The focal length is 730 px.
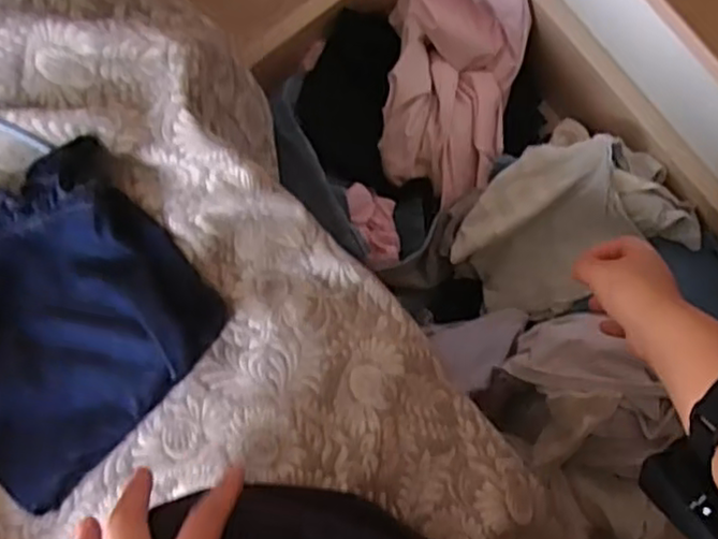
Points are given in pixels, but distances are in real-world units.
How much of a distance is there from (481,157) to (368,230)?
0.14 meters

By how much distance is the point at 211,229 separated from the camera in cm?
53.6

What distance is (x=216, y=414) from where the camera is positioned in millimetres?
526

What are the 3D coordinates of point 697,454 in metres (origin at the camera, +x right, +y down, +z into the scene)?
(0.190, 0.104, 0.386)

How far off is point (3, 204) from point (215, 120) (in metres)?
0.16

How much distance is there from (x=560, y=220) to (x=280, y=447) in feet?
1.28

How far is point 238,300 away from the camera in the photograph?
53.1 cm

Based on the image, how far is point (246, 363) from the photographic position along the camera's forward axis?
0.53 metres

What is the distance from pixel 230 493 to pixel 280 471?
0.09 metres

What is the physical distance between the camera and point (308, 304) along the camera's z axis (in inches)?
21.29

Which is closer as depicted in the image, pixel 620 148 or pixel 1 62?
pixel 1 62

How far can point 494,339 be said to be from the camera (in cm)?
74.4

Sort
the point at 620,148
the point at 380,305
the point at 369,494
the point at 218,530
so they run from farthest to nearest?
the point at 620,148, the point at 380,305, the point at 369,494, the point at 218,530

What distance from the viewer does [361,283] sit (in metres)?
0.55

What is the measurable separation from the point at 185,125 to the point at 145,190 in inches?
2.44

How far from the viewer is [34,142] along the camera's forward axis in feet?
1.86

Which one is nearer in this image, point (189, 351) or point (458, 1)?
point (189, 351)

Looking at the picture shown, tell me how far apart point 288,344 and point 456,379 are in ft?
0.80

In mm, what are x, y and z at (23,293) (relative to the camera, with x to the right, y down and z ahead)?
(-230, 18, 545)

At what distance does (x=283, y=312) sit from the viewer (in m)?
0.54

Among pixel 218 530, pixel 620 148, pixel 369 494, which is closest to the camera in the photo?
pixel 218 530

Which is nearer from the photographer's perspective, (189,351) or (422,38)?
(189,351)

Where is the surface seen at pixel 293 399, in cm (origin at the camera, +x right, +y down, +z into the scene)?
(-4.4, 9.1, 51.4)
